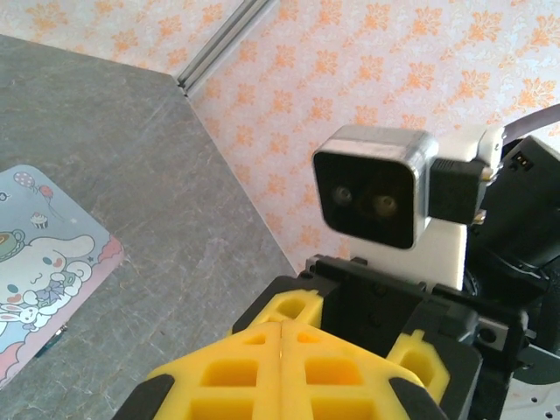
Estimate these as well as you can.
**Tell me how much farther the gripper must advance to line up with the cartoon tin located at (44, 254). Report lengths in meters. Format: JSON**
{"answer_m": 0.175}

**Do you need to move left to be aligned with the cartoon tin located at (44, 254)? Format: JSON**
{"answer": true}

